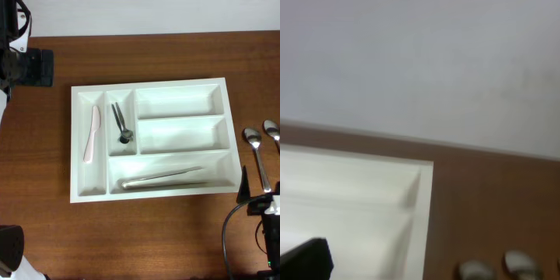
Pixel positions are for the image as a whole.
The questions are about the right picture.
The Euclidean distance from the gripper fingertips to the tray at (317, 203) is 28 cm.
